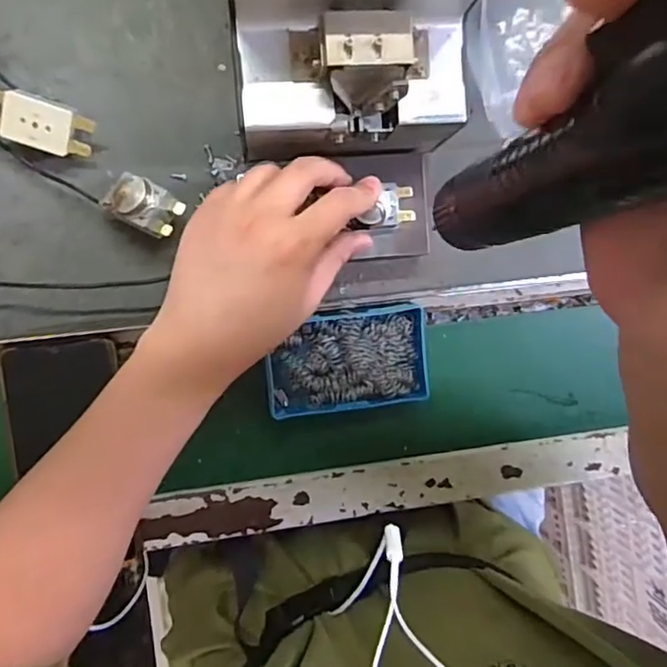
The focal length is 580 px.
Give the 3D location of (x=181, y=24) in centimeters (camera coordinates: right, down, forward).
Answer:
(-9.8, -19.9, 37.3)

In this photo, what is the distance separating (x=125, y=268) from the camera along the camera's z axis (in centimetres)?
37.9

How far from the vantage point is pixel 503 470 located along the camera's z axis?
46.1 cm

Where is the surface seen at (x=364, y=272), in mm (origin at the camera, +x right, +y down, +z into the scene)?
(21, -42, 400)

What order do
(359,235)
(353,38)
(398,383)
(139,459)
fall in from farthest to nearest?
1. (398,383)
2. (359,235)
3. (139,459)
4. (353,38)

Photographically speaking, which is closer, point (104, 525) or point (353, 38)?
point (353, 38)

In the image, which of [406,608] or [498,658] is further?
[406,608]

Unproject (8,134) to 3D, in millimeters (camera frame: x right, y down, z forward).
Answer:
(-192, -118, 343)

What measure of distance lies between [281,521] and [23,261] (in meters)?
0.254

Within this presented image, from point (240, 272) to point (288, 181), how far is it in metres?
0.060

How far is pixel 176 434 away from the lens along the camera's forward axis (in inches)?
12.78

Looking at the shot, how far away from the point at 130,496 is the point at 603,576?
83.4 cm

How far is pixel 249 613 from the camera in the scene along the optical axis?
0.439m

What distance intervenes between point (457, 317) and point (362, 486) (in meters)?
0.151

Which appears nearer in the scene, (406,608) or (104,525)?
(104,525)

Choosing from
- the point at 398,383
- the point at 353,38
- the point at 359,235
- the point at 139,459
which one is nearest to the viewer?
the point at 353,38

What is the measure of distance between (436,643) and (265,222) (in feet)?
0.872

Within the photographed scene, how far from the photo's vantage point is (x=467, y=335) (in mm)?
449

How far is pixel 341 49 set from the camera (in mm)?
286

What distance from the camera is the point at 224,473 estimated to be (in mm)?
434

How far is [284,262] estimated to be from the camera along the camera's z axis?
308mm

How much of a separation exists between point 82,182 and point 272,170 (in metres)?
0.131

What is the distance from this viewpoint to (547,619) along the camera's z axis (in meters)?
0.361
